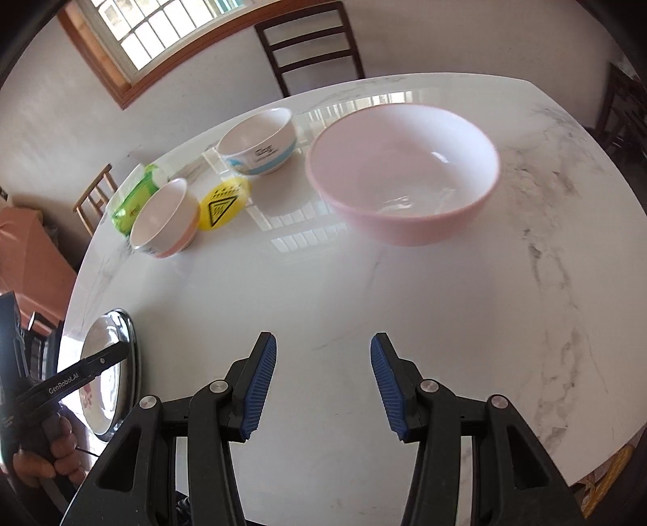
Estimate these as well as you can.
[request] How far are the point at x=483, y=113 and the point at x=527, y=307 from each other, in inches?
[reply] 12.7 inches
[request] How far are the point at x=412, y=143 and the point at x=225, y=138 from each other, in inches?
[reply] 10.4 inches
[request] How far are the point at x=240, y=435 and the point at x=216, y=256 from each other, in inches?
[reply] 9.9 inches
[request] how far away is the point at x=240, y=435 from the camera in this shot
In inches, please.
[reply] 2.4 inches
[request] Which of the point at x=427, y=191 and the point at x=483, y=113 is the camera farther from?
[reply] The point at x=483, y=113
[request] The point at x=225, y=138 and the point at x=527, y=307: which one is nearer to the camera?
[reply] The point at x=527, y=307
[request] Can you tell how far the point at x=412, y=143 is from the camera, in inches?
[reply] 7.8 inches
